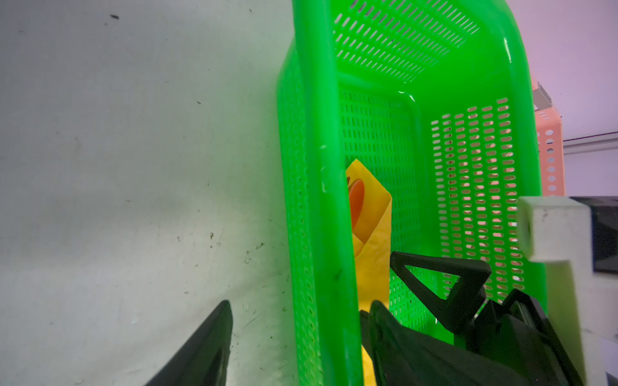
Prompt: In this picture, how far from the camera is the surface at (431,52)?
1) 8.1 inches 2) 3.8 inches
Response: 1

Prompt: What's the range from the camera to the surface at (546,206)?
1) 4.0 inches 2) 7.7 inches
Response: 1

Prompt: What distance separates the surface at (76,77) from the camera?
1) 4.4 inches 2) 3.0 inches 3) 9.4 inches 4) 6.4 inches
Response: 1

Prompt: Camera-to-surface at (272,212) range?
1) 6.6 inches 2) 13.8 inches
Response: 1

Prompt: Which has the larger distance to the camera, the surface at (57,321) or the surface at (217,58)?
1) the surface at (57,321) 2) the surface at (217,58)
Response: 2

Prompt: Say the depth of the surface at (67,29).
1) 9.3 inches 2) 4.4 inches
Response: 2

